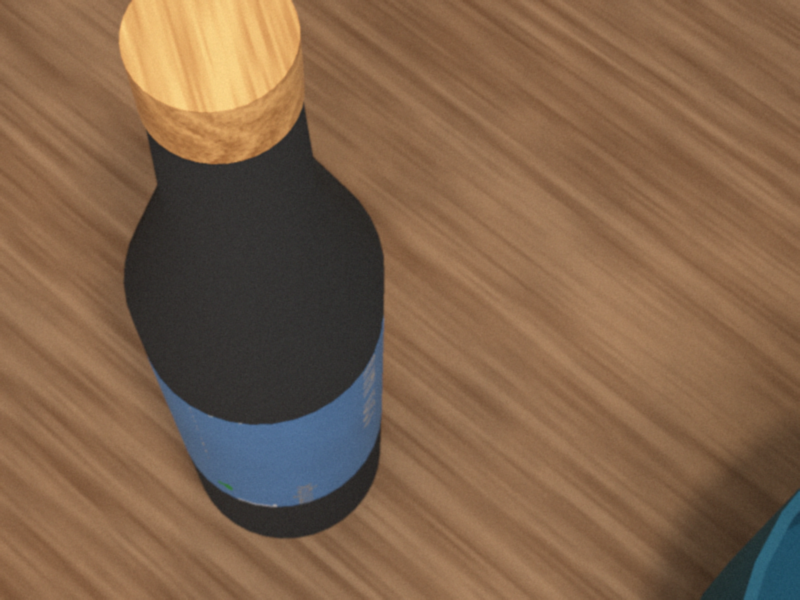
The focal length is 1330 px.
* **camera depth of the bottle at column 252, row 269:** 26.7 centimetres
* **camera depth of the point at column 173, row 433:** 43.4 centimetres
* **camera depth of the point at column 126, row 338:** 44.7 centimetres
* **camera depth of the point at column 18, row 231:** 46.2 centimetres
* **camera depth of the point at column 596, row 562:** 42.0 centimetres
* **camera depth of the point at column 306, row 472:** 35.8 centimetres
